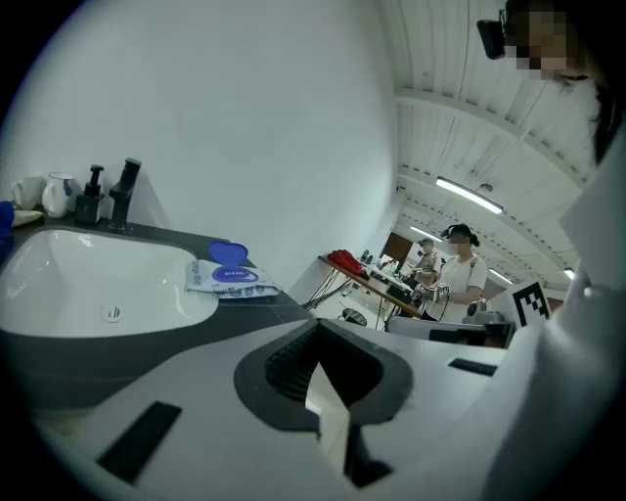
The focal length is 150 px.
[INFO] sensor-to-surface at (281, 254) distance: 0.939 metres
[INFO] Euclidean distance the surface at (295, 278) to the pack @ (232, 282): 0.979 metres
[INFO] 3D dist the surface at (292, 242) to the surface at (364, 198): 1.220 metres
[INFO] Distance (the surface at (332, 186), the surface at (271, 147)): 0.603 metres
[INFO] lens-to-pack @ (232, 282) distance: 0.286 metres
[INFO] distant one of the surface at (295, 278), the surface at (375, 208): The surface at (375, 208)
